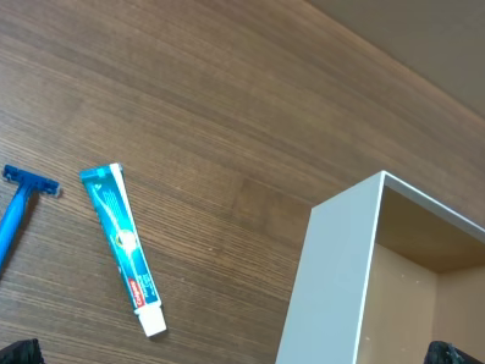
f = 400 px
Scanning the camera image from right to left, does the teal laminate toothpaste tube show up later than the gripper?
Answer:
yes
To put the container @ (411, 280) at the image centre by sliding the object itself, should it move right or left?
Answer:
left
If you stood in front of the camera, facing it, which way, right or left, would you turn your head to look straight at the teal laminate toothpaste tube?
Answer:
right
